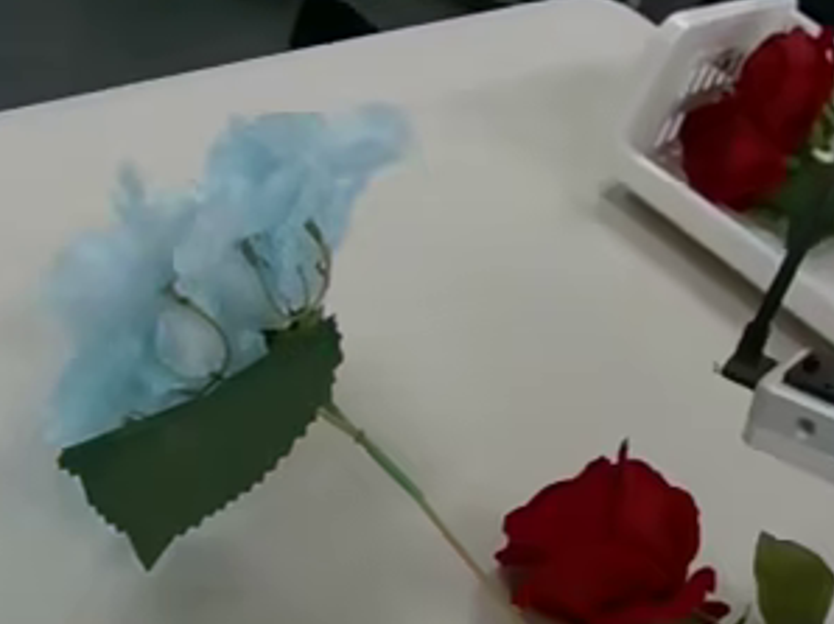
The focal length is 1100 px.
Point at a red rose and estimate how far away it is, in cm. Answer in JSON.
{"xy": [608, 541], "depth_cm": 41.3}
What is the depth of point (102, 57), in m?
2.067
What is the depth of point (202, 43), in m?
2.256
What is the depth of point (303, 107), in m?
0.674
